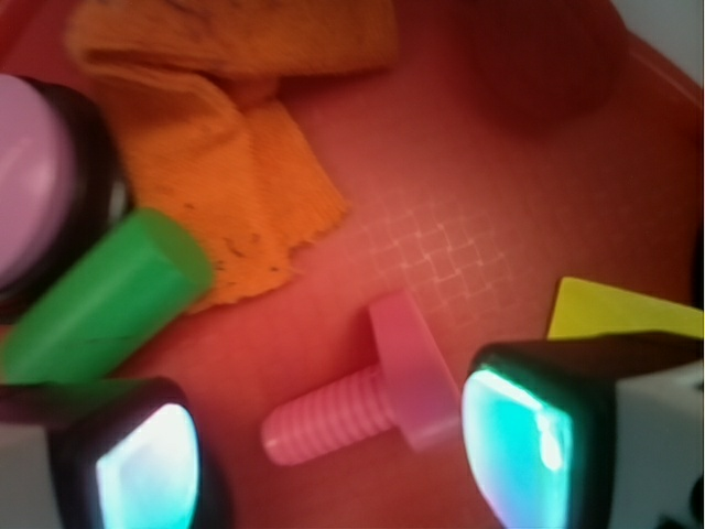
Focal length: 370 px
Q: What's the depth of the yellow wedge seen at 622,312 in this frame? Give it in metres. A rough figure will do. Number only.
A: 0.11
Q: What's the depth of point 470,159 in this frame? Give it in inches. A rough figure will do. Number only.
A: 5
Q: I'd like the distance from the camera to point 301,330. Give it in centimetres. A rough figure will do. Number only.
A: 12
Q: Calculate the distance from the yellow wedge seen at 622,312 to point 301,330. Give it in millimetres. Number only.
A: 105
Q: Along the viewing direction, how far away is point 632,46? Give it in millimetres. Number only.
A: 128
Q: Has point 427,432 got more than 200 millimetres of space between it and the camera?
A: nope
